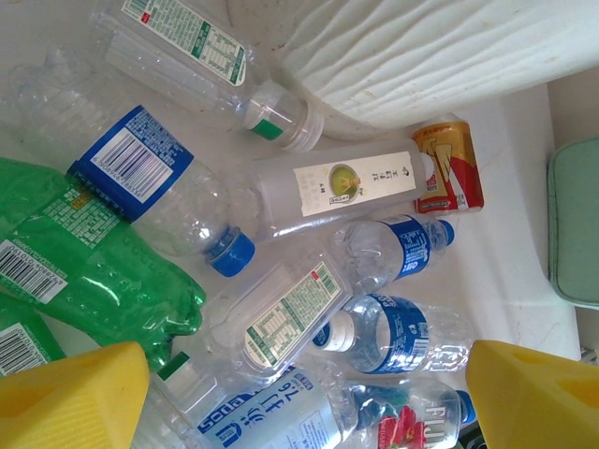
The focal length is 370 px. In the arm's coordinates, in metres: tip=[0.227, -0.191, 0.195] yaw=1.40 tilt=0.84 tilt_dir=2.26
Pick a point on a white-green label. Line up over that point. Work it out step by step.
White-green label: pixel (180, 25)
Spot straight below the gripper: (168, 321)
Offset right in the image ≈ -0.003 m
Offset up in the image ≈ 0.165 m
Image right, in the arm's axes = (cos(yaw), sin(yaw)) = (cos(1.40), sin(1.40)) = (0.170, 0.985)
Image up, in the arm's axes = (-sin(yaw), cos(yaw)) = (-0.985, 0.170)
Move = offset right × image right + offset up × image up = -0.003 × (0.170, 0.985) + 0.165 × (-0.985, 0.170) = (-0.163, 0.025) m
Target = tip + move = (0.227, -0.191) + (-0.163, 0.025) = (0.064, -0.166) m
Length of the move = √((-0.163)² + 0.025²) = 0.165 m
Lined up before moving (within 0.02 m)? 0.165 ≥ 0.02, so no
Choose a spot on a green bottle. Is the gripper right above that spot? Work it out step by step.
Green bottle: pixel (73, 261)
Spot straight below the gripper: (168, 321)
Offset right in the image ≈ -0.046 m
Offset up in the image ≈ 0.031 m
Image right, in the arm's axes = (cos(yaw), sin(yaw)) = (cos(1.40), sin(1.40)) = (0.170, 0.985)
Image up, in the arm's axes = (-sin(yaw), cos(yaw)) = (-0.985, 0.170)
Move = offset right × image right + offset up × image up = -0.046 × (0.170, 0.985) + 0.031 × (-0.985, 0.170) = (-0.038, -0.040) m
Target = tip + move = (0.227, -0.191) + (-0.038, -0.040) = (0.189, -0.231) m
Length of the move = √((-0.038)² + (-0.040)²) = 0.055 m
Lined up (within 0.02 m)? 0.055 ≥ 0.02, so no
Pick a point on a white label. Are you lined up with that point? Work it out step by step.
White label: pixel (346, 182)
Spot straight below the gripper: (168, 321)
Offset right in the image ≈ 0.122 m
Offset up in the image ≈ 0.090 m
Image right, in the arm's axes = (cos(yaw), sin(yaw)) = (cos(1.40), sin(1.40)) = (0.170, 0.985)
Image up, in the arm's axes = (-sin(yaw), cos(yaw)) = (-0.985, 0.170)
Move = offset right × image right + offset up × image up = 0.122 × (0.170, 0.985) + 0.090 × (-0.985, 0.170) = (-0.068, 0.135) m
Target = tip + move = (0.227, -0.191) + (-0.068, 0.135) = (0.159, -0.056) m
Length of the move = √((-0.068)² + 0.135²) = 0.151 m
Lined up (within 0.02 m)? 0.151 ≥ 0.02, so no
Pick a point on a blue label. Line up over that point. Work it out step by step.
Blue label: pixel (136, 161)
Spot straight below the gripper: (168, 321)
Offset right in the image ≈ -0.021 m
Offset up in the image ≈ 0.083 m
Image right, in the arm's axes = (cos(yaw), sin(yaw)) = (cos(1.40), sin(1.40)) = (0.170, 0.985)
Image up, in the arm's axes = (-sin(yaw), cos(yaw)) = (-0.985, 0.170)
Move = offset right × image right + offset up × image up = -0.021 × (0.170, 0.985) + 0.083 × (-0.985, 0.170) = (-0.085, -0.007) m
Target = tip + move = (0.227, -0.191) + (-0.085, -0.007) = (0.142, -0.198) m
Length of the move = √((-0.085)² + (-0.007)²) = 0.085 m
Lined up before moving (within 0.02 m)? 0.085 ≥ 0.02, so no
